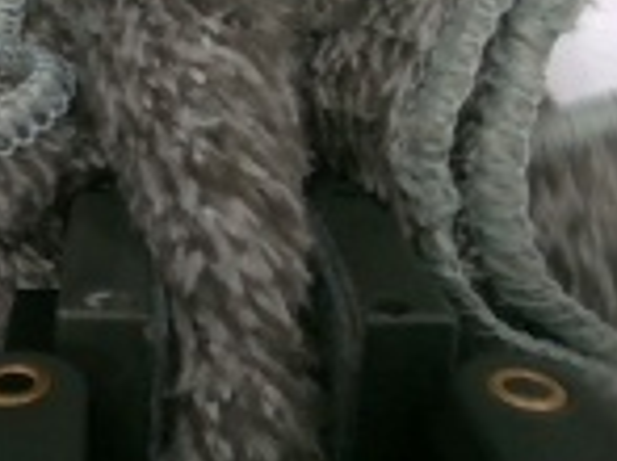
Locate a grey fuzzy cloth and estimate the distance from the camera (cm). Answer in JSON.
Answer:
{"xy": [224, 90], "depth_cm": 8.4}

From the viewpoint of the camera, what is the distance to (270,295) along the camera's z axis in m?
0.078

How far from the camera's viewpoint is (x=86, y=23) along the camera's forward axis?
0.297 ft

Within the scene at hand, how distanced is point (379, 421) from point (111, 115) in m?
0.037

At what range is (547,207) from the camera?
0.101 m

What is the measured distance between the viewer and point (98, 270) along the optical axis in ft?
0.249

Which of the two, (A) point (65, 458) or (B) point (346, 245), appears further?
(B) point (346, 245)

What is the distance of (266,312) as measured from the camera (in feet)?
0.254

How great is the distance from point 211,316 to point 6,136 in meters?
0.029

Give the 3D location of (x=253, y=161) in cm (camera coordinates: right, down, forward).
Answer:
(-0.5, -0.6, 8.3)

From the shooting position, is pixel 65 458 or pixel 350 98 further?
pixel 350 98

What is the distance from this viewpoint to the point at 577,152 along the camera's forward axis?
0.102 m

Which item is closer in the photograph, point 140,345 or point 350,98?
point 140,345

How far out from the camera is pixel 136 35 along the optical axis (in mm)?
87

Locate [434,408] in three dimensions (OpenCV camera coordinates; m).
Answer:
(0.009, 0.013, 0.072)

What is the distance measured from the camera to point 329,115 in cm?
9.4
